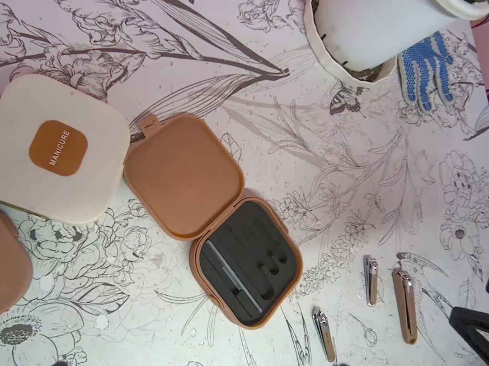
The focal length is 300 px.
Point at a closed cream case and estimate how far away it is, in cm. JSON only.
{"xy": [52, 150], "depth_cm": 25.8}
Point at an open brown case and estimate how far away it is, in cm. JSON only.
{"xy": [207, 210], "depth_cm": 32.1}
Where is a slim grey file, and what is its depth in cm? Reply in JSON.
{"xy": [238, 281], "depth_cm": 31.1}
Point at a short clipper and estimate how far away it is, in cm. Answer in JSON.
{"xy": [369, 282], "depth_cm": 38.7}
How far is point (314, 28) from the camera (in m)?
0.400
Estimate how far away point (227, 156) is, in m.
0.335
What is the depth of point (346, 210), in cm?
39.6
